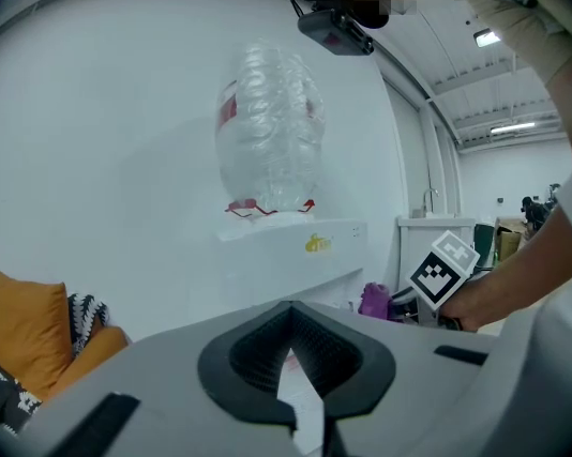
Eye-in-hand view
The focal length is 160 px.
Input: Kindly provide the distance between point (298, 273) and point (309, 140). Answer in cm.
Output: Around 25.1 centimeters.
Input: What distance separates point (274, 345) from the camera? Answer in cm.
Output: I'd estimate 8.6 centimeters.
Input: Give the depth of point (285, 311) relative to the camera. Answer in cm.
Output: 9.6 centimeters, roughly.
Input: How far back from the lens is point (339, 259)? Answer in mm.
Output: Estimated at 278 millimeters.
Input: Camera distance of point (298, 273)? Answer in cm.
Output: Around 23.6 centimeters.
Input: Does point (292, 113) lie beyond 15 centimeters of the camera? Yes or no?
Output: yes
